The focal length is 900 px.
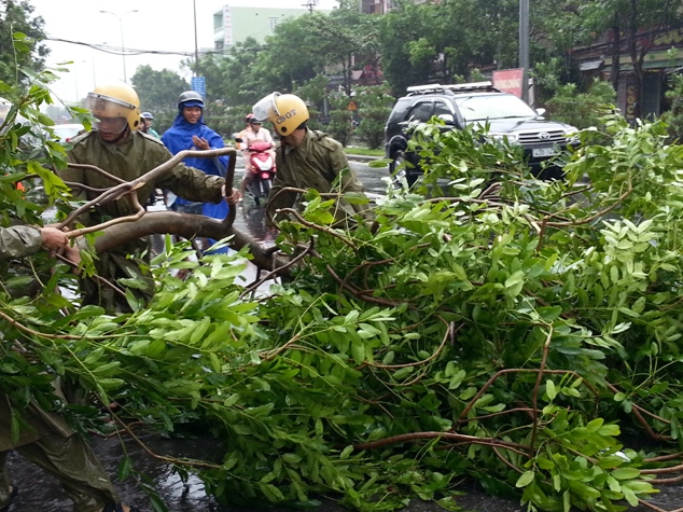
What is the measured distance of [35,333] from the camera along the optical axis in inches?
136

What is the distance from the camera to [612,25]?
2925 cm

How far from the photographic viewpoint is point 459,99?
16788 millimetres

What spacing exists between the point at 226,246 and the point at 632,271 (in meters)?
1.91

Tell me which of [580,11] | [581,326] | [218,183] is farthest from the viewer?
[580,11]

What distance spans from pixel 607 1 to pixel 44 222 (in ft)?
89.0

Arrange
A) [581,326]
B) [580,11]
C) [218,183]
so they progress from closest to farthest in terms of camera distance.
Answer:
[581,326] < [218,183] < [580,11]

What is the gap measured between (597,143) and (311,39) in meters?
41.6

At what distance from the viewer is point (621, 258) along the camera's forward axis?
4.29m

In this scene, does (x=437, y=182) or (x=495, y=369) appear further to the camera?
(x=437, y=182)

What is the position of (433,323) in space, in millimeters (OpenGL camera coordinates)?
(420, -309, -4135)

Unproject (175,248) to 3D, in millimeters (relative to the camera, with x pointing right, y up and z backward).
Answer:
(-692, 32, -3756)

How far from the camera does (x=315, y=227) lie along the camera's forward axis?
4295 mm

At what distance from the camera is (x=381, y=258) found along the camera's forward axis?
430 centimetres

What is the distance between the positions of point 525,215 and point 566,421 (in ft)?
4.27

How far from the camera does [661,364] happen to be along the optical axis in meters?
4.46

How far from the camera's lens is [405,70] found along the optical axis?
3804 centimetres

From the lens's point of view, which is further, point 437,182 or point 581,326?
point 437,182

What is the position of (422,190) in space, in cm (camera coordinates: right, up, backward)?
(48, 39, -532)

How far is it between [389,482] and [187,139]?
16.5ft

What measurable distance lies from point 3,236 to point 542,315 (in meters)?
2.25

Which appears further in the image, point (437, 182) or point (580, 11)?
point (580, 11)

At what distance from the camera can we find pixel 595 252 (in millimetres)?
4440
